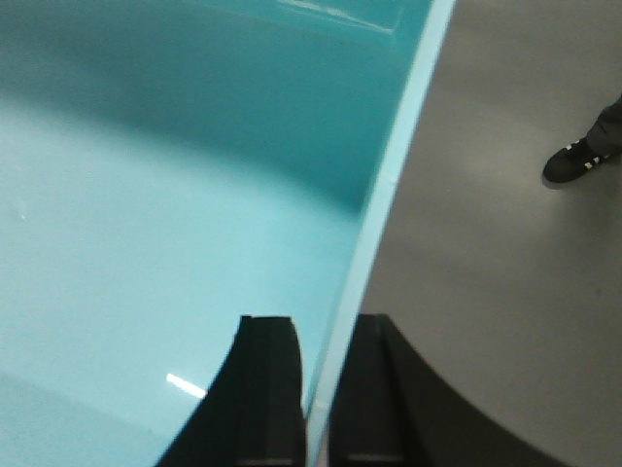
whats closer to the camera point column 391, row 116 or point column 555, row 198 point column 391, row 116
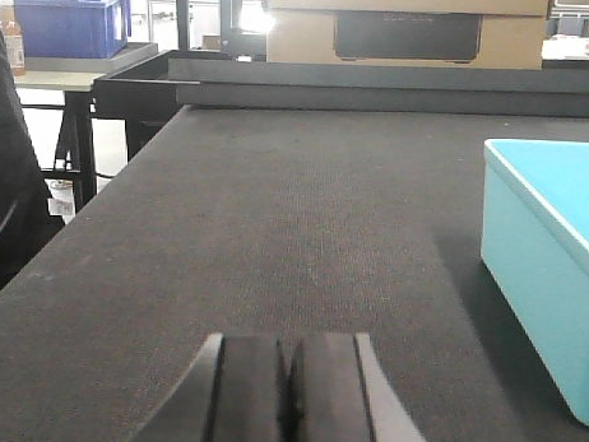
whats closer to the camera point column 468, row 124 or point column 534, row 359 point column 534, row 359
